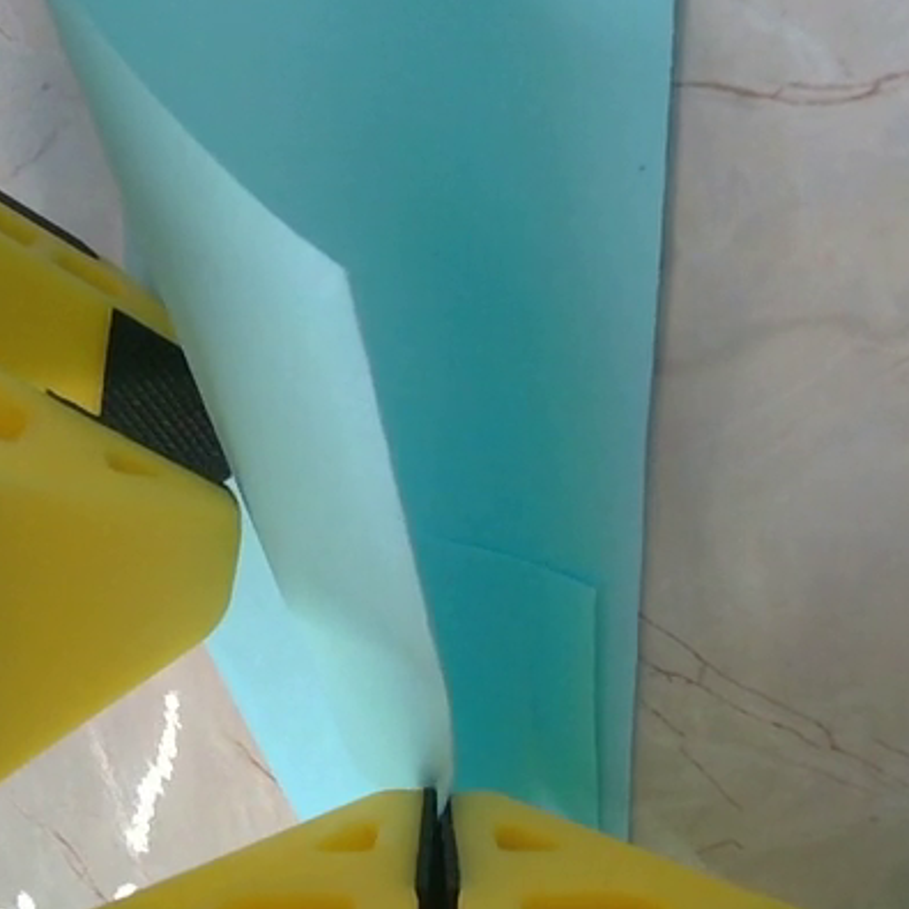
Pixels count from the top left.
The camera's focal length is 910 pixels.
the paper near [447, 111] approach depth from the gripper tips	3.7 centimetres
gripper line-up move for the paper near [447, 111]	0.1 centimetres right / 6.7 centimetres up
